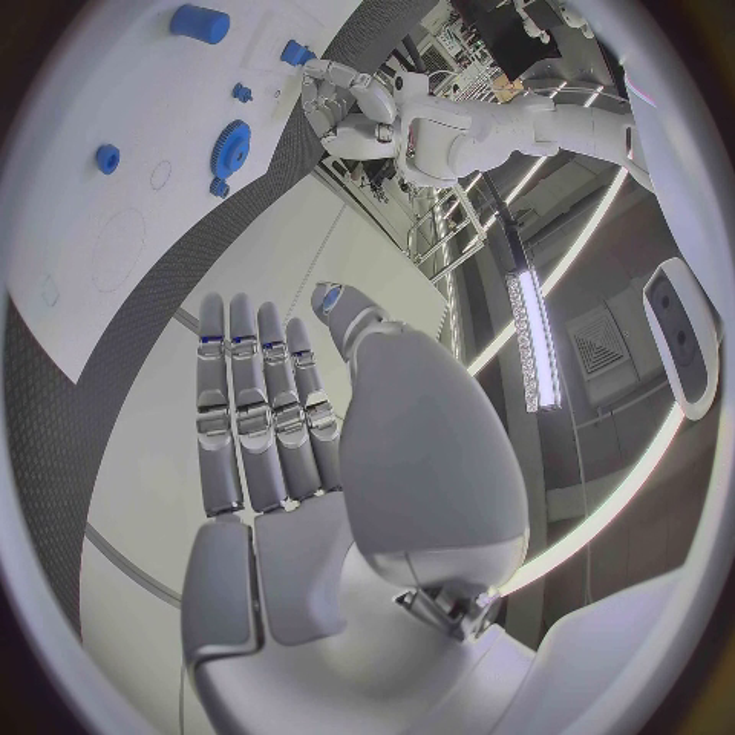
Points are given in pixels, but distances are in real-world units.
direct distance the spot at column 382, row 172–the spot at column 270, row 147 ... 1.851 m
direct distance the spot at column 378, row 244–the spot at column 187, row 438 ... 1.460 m
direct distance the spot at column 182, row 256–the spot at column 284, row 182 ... 0.375 m
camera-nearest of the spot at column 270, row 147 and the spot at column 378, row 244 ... the spot at column 270, row 147
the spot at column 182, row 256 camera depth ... 0.215 m
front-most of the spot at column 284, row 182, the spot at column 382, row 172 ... the spot at column 284, row 182
